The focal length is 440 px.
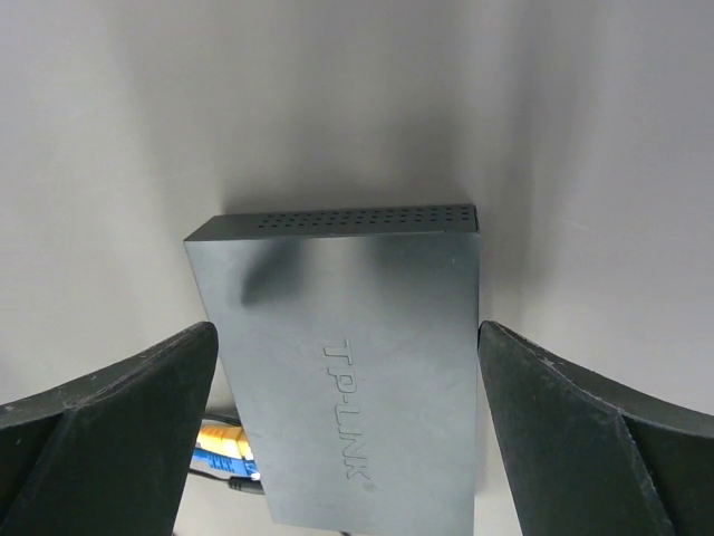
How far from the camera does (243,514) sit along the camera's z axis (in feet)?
0.904

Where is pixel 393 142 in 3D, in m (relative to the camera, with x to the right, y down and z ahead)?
(0.012, -0.043, 0.146)

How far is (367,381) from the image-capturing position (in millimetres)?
160

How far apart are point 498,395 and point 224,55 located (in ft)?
0.457

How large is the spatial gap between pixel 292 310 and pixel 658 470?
111 mm

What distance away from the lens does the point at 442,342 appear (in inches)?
5.75

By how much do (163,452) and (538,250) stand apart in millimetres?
131

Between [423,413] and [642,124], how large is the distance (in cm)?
11.9

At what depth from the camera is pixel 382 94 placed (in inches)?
5.49

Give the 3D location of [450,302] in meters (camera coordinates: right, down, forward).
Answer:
(0.029, 0.010, 0.138)

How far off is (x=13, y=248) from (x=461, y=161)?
20.9 centimetres

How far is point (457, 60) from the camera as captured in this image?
13.0 centimetres

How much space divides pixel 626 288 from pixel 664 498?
0.107 metres

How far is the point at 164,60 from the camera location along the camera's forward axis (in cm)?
14.9

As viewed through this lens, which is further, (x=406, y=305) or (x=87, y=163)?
(x=87, y=163)

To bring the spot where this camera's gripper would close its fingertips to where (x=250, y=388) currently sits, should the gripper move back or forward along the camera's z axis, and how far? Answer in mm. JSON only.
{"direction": "forward", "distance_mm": 24}

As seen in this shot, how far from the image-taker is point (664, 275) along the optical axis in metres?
0.147

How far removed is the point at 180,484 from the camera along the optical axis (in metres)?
0.118

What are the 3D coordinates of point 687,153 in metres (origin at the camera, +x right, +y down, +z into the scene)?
(0.099, -0.035, 0.129)

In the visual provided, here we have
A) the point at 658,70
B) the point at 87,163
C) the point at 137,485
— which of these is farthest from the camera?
the point at 87,163

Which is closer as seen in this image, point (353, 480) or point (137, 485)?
point (137, 485)

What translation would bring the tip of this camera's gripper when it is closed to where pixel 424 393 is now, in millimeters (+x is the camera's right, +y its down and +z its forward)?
(28, 24, 9)

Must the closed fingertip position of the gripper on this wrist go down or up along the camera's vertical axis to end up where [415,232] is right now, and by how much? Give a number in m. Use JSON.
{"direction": "up", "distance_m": 0.032}

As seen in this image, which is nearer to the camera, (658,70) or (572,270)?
(658,70)

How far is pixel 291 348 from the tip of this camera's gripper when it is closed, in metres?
0.024

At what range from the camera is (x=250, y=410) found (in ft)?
0.590

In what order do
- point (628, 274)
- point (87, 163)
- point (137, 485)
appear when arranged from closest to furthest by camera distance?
point (137, 485) → point (628, 274) → point (87, 163)
